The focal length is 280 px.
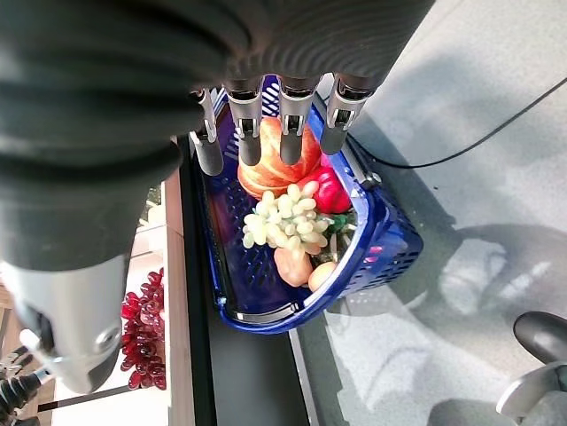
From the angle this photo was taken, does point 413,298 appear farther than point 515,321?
Yes

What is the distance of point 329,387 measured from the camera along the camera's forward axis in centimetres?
69.0

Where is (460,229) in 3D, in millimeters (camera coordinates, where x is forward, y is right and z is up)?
(541, 361, -2)

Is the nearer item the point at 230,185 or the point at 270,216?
the point at 270,216

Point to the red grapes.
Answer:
(143, 329)

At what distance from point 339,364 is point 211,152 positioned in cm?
66.8

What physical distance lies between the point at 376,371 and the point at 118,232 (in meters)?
0.69

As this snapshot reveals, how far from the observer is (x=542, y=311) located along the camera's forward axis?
45.4cm

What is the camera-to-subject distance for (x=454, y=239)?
0.55 metres

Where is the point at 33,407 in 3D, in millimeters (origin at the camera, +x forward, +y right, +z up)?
(512, -431, -325)

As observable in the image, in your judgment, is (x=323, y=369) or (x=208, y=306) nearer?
(x=208, y=306)

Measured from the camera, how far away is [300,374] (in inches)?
29.42

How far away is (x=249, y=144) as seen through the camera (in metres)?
0.16

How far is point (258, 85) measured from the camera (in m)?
0.12

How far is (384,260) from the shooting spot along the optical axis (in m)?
0.41

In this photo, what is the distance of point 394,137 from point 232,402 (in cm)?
63.5

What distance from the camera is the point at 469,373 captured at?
0.51m
